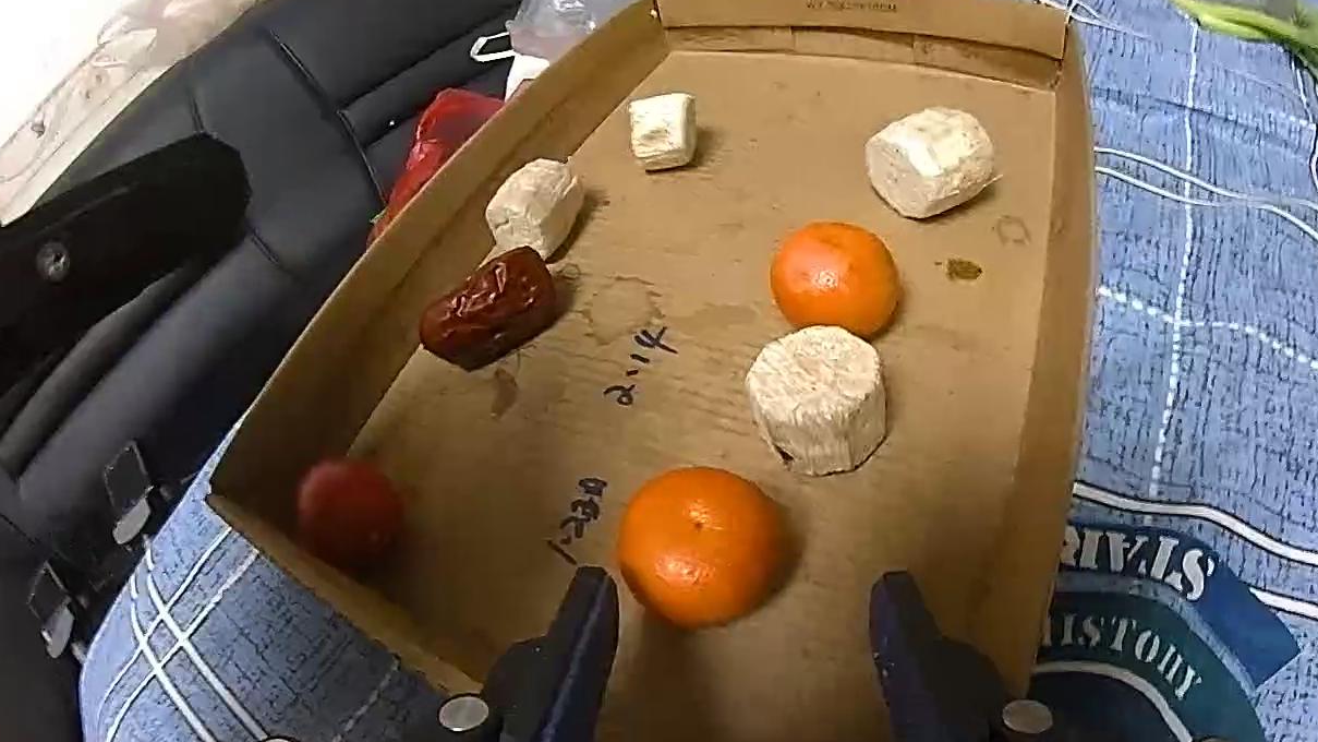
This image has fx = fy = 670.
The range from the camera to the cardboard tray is 127 mm.
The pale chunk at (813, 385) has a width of 29 mm.
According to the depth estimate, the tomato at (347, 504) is 152 mm from the camera.
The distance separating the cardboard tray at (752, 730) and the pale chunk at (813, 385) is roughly 75 mm.
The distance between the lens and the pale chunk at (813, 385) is 146 mm.
